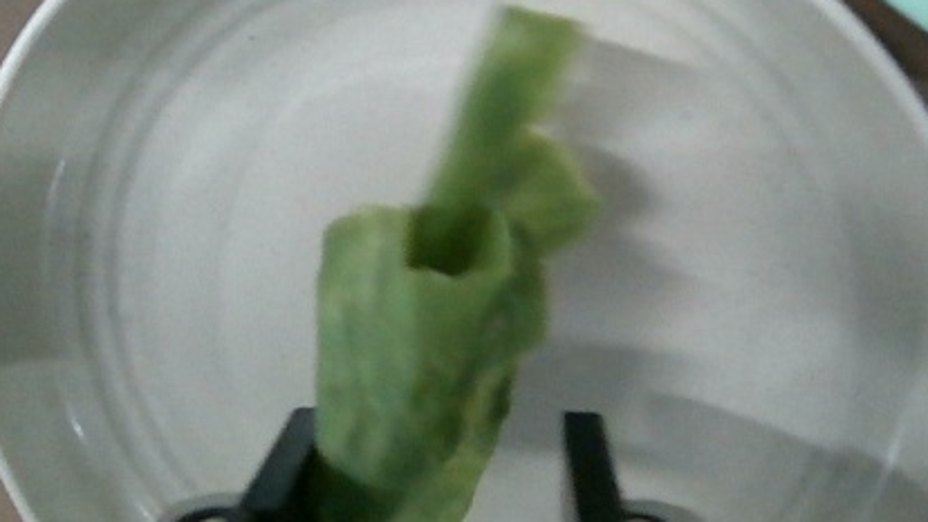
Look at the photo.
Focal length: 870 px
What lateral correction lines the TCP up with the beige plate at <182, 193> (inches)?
Best guess: 2.1 inches left.

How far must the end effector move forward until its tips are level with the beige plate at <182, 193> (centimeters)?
Close to 1.5 centimeters.

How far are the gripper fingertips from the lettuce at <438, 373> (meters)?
About 0.043 meters straight-line.

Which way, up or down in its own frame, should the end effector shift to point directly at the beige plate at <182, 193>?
Move the gripper up.

